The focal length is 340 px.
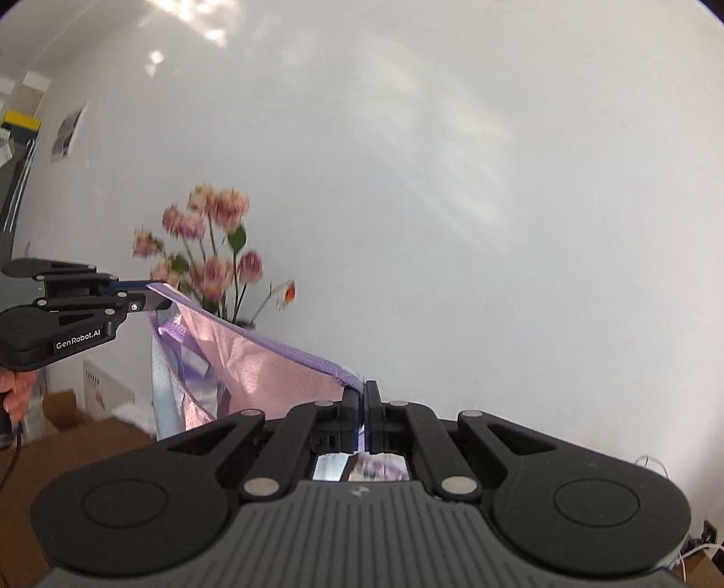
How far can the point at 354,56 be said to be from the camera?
774mm

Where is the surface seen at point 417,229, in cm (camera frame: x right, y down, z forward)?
(12.9, -17.8, 76.1)

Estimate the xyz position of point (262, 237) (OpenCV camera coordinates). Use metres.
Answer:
(-0.265, -0.185, 0.868)

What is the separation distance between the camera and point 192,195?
0.658m

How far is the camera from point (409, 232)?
76.7 cm

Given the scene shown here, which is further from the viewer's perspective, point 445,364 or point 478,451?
point 445,364

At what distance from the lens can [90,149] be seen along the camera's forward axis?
115.6 centimetres

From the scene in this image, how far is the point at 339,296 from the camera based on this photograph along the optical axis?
2.688ft

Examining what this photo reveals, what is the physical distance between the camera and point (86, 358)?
1170 millimetres

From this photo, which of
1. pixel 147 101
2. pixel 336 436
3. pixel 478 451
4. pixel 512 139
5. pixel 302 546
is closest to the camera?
pixel 302 546

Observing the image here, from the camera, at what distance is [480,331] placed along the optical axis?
735mm

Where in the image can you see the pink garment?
[254,362]

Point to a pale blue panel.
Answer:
[164, 385]

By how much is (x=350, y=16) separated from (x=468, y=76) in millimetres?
446

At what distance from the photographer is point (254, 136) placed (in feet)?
2.848

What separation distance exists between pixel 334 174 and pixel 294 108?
259mm

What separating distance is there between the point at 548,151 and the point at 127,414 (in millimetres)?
1172

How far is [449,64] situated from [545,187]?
0.415m

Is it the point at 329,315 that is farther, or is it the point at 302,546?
the point at 329,315
